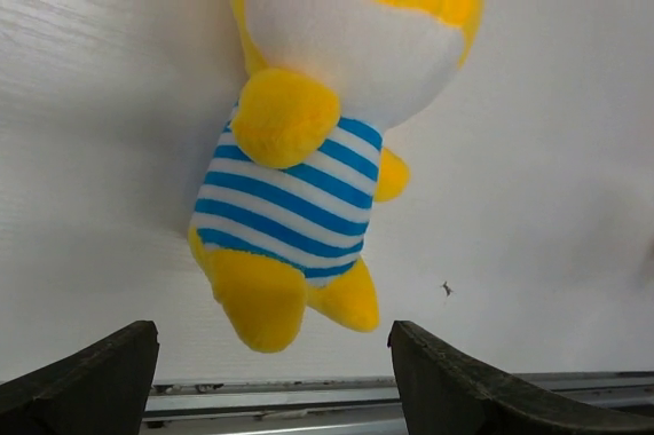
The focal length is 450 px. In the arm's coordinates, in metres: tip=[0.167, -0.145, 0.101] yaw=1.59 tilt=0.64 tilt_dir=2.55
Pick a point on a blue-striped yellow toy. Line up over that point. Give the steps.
Blue-striped yellow toy: pixel (288, 184)
Going straight down, the gripper lands at: (263, 317)
Gap right in the picture: about 0.017 m
Gap up in the picture: about 0.043 m
Picture right, in the arm's axes = (cos(yaw), sin(yaw)) = (cos(1.59), sin(1.59)) = (-0.019, 1.000)
Picture up, in the arm's axes = (-sin(yaw), cos(yaw)) = (-1.000, -0.019)
Move = gap right * picture right + gap up * picture up = 0.017 * (-0.019, 1.000) + 0.043 * (-1.000, -0.019) = (-0.043, 0.016) m
Target = tip + move = (0.167, -0.145) + (-0.043, 0.016) = (0.124, -0.129) m
Distance to move = sqrt((-0.043)^2 + 0.016^2) = 0.046 m
Lined up before moving (within 0.02 m)? 0.046 >= 0.02, so no
